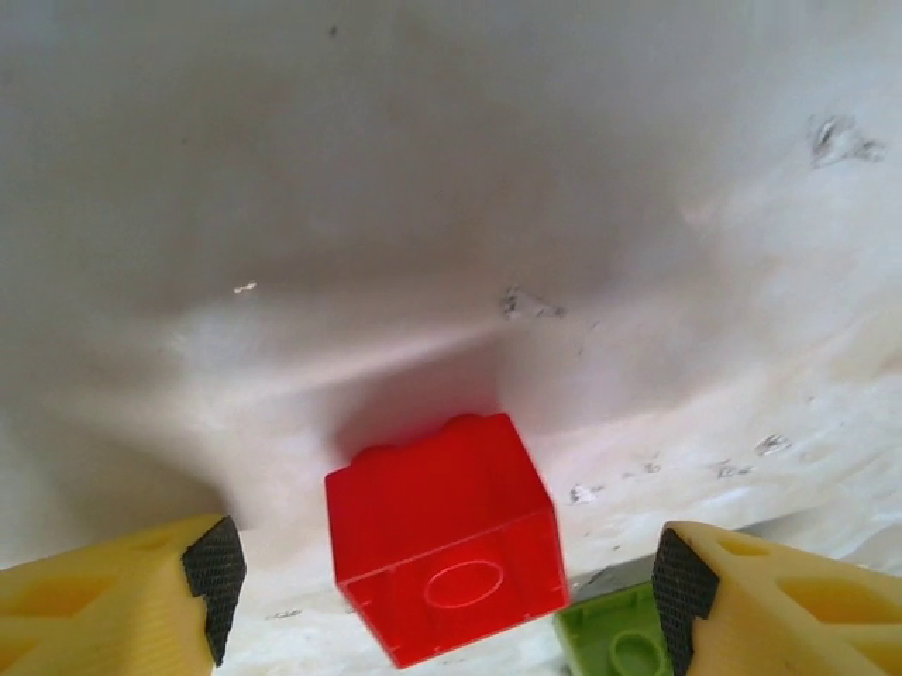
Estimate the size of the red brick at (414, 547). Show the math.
Actual span: about 3.2 cm
Endpoints: (334, 578), (548, 497)
Apparent span = sqrt((548 - 334)^2 + (578 - 497)^2) = 229 px
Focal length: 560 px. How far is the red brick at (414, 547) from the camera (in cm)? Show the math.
Depth = focal length * actual span / apparent span = 560 * 3.2 / 229 = 7.8 cm
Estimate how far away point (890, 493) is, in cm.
15.8
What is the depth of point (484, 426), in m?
0.092
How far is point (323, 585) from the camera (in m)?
0.115
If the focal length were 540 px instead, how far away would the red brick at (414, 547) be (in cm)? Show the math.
Depth = focal length * actual span / apparent span = 540 * 3.2 / 229 = 7.5 cm
